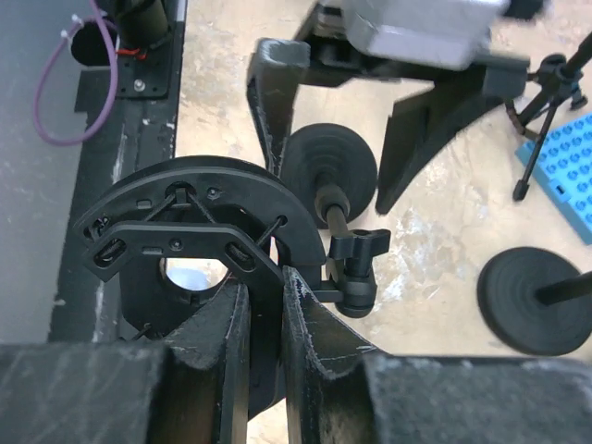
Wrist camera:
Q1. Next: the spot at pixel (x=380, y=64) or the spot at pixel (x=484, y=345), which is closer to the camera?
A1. The spot at pixel (x=380, y=64).

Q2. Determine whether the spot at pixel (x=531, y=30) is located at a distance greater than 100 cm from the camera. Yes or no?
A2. No.

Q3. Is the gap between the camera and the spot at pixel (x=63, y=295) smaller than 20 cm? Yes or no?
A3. No.

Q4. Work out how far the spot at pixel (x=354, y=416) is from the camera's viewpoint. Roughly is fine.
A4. 4 cm.

